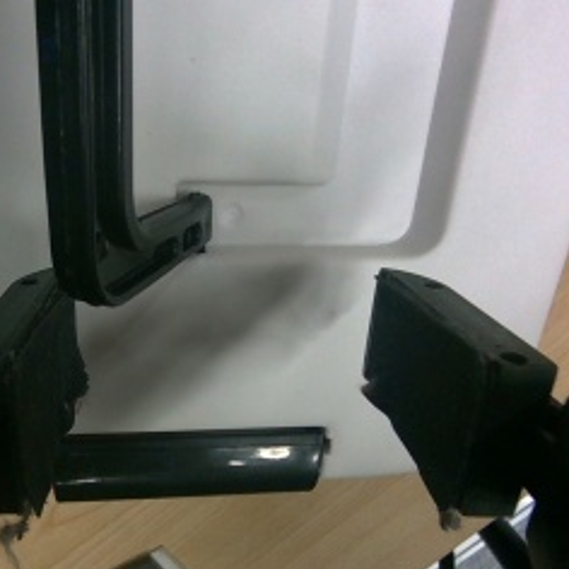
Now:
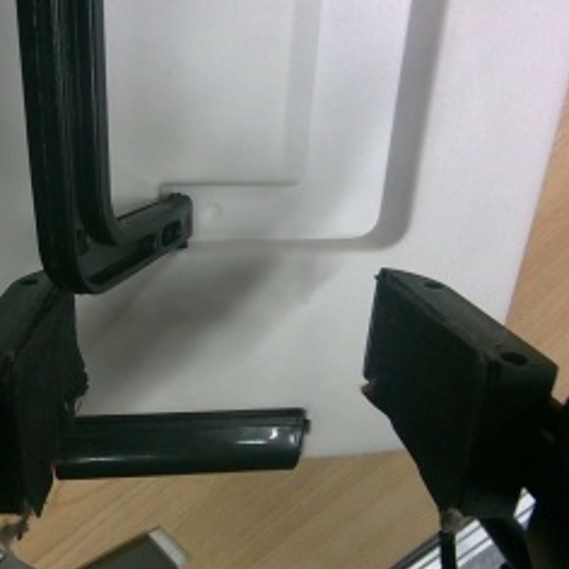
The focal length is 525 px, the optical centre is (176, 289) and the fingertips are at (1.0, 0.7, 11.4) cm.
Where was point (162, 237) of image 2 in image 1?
[183, 241]
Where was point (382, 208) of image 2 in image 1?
[415, 212]
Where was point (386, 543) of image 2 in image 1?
[398, 563]
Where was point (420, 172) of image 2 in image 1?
[459, 174]
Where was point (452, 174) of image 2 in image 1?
[492, 177]
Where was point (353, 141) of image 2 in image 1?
[387, 138]
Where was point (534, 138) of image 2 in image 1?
out of view
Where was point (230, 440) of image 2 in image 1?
[243, 459]
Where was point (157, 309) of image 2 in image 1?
[172, 320]
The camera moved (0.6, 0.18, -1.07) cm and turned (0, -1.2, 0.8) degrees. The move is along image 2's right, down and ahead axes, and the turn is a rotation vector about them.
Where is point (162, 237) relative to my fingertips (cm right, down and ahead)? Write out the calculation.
Match in image 1: (183, 241)
Lens distortion: small
With the camera's turn undone = (183, 241) rotated by (0, 1.2, -0.8) degrees = (193, 241)
Shift in x = 193 − 162 = 31 px
Pixels from centre = 193 − 176 = 17 px
Depth = (focal length × move right − pixels from centre × move ahead) ÷ shift = (525 × 0.6 − 17 × (-1.07)) ÷ 31 = (315 − (-18.19)) ÷ 31 = 333.19 ÷ 31 = 10.7 cm
Right of the camera = (x − centre x) × depth ÷ focal length = (162 − 176) × 10.7 ÷ 525 = -0.3 cm
Down from the camera = (y − centre y) × depth ÷ focal length = (237 − 289) × 10.7 ÷ 525 = -1.1 cm
From the fingertips = (right, down, depth) − fingertips = (-0.3, -1.1, 10.7) − (1.0, 0.7, 11.4) = (-1.3, -1.8, -0.7) cm
Between the fingers? no
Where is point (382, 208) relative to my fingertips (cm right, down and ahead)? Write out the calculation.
Match in image 1: (415, 212)
Lens distortion: small
With the camera's turn undone = (415, 212) rotated by (0, 1.2, -0.8) degrees = (427, 208)
Shift in x = 427 − 382 = 45 px
Pixels from centre = 427 − 176 = 251 px
Depth = (focal length × move right − pixels from centre × move ahead) ÷ shift = (525 × 0.6 − 251 × (-1.07)) ÷ 45 = (315 − (-268.57)) ÷ 45 = 583.57 ÷ 45 = 13.0 cm
Right of the camera = (x − centre x) × depth ÷ focal length = (382 − 176) × 13.0 ÷ 525 = 5.1 cm
Down from the camera = (y − centre y) × depth ÷ focal length = (208 − 289) × 13.0 ÷ 525 = -2.0 cm
From the fingertips = (right, down, depth) − fingertips = (5.1, -2.0, 13.0) − (1.0, 0.7, 11.4) = (4.1, -2.7, 1.6) cm
Between the fingers? no
